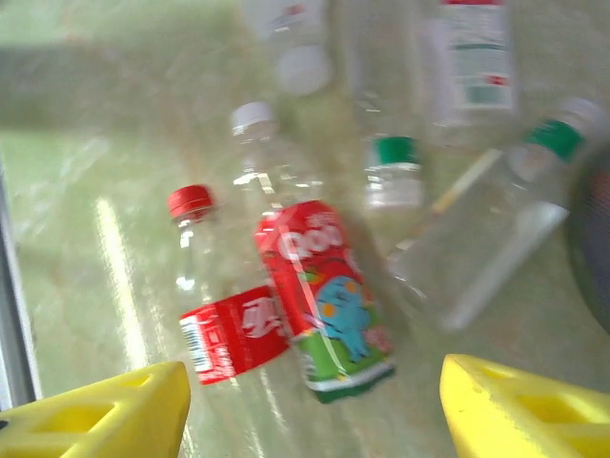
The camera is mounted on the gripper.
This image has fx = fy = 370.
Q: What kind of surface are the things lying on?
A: A shiny, pale greenish surface
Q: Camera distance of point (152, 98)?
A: 307 mm, roughly.
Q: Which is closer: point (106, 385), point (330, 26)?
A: Point (106, 385) is nearer the lens.
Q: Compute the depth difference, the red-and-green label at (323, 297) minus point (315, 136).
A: Estimated -78 mm.
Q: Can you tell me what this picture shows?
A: Several clear plastic bottles, some with colourful labels, lie on a shiny greenish surface in front of two yellow gripper fingers.
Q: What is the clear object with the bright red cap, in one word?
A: Bottle
